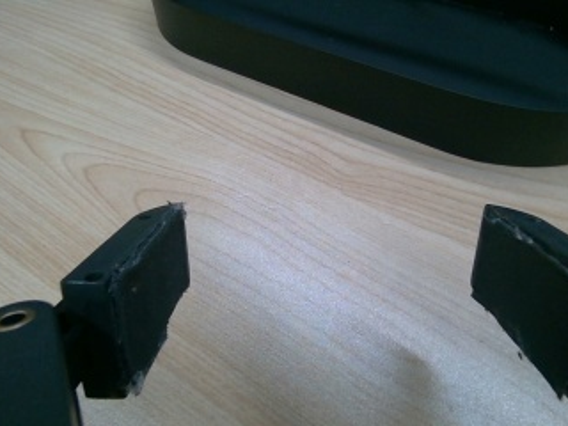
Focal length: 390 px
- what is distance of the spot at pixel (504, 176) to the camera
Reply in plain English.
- The estimated depth of the spot at pixel (504, 176) from the camera is 0.163 metres.
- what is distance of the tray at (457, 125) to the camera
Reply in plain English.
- The estimated depth of the tray at (457, 125) from the camera is 0.162 metres.
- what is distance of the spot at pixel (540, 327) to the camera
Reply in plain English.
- The estimated depth of the spot at pixel (540, 327) from the camera is 0.072 metres.
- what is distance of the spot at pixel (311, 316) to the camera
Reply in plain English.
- The estimated depth of the spot at pixel (311, 316) from the camera is 0.125 metres.
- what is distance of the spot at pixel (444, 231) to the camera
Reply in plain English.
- The estimated depth of the spot at pixel (444, 231) from the camera is 0.145 metres.
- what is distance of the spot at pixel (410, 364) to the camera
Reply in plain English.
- The estimated depth of the spot at pixel (410, 364) from the camera is 0.114 metres.
